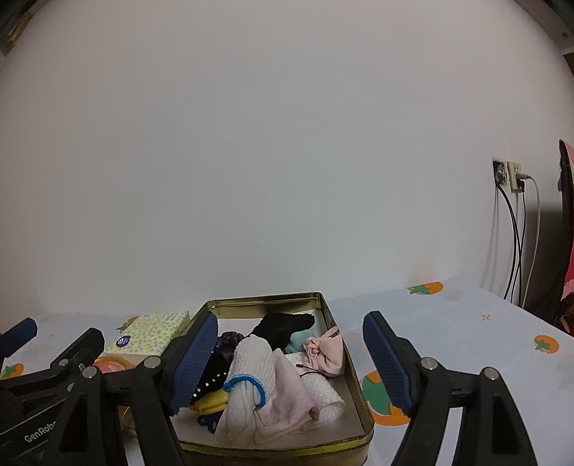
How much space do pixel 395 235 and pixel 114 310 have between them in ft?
2.037

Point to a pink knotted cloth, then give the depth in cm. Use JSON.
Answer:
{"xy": [327, 352], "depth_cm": 21.4}

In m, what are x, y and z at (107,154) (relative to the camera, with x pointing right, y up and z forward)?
(-0.360, 0.168, 0.366)

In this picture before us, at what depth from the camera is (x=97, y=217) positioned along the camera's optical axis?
0.382 meters

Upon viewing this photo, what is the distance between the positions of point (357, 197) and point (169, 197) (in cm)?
34.4

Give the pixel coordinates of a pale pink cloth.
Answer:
(287, 403)

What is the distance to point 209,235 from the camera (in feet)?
1.350

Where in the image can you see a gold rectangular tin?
(358, 391)

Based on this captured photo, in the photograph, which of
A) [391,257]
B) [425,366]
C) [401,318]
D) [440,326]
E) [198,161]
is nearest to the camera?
[425,366]

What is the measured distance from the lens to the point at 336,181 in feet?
1.369

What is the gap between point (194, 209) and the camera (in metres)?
0.403

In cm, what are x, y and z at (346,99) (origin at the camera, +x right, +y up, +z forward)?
(11.1, 25.4, 39.3)

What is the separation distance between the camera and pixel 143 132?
0.369 metres

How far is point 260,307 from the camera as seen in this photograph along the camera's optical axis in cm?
37.8

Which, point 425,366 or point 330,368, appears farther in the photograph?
point 330,368

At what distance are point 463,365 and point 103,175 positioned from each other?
67.3 centimetres

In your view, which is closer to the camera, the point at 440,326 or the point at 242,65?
the point at 440,326

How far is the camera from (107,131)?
1.172 feet

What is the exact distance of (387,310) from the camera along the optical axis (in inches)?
14.82

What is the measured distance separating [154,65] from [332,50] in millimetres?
355

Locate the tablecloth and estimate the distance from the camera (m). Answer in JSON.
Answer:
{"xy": [480, 333], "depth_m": 0.247}
